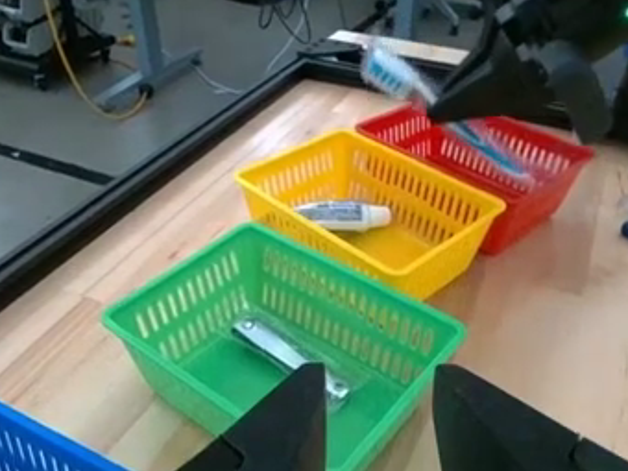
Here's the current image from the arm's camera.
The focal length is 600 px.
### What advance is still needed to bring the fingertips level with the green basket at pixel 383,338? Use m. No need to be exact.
0.21

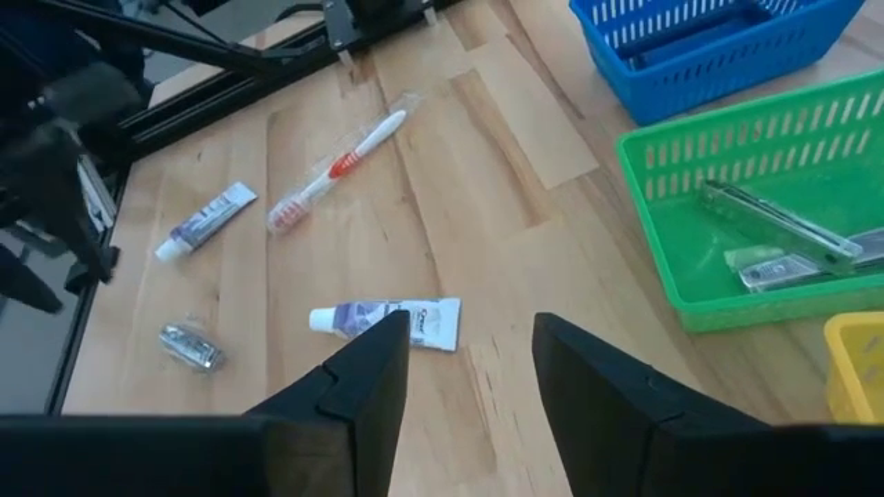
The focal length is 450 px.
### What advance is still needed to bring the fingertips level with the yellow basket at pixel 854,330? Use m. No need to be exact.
0.05

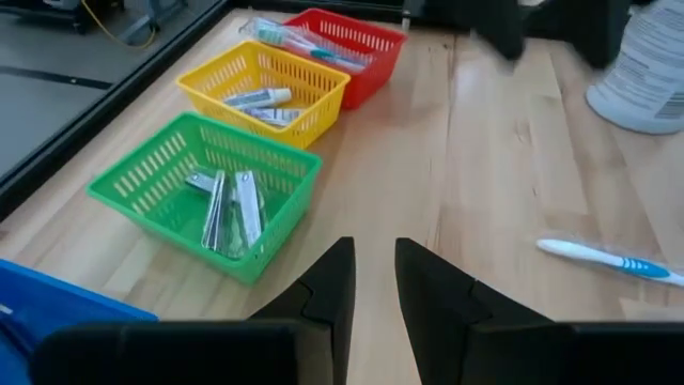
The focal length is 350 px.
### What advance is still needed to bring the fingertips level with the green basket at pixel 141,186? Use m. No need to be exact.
0.19

